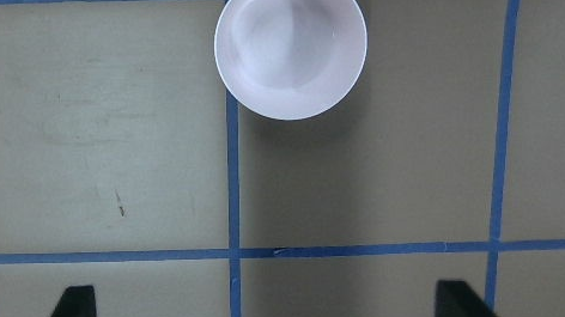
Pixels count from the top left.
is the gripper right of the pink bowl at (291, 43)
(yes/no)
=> No
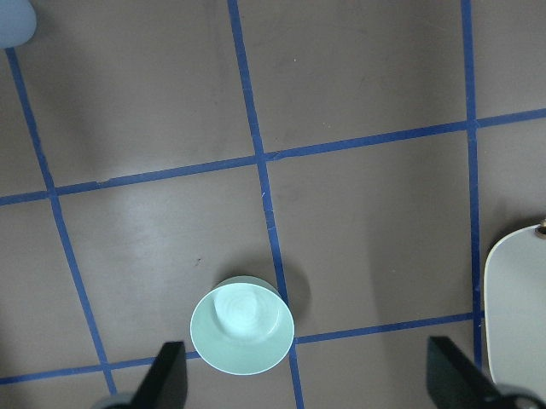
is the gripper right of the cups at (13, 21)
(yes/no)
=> Yes
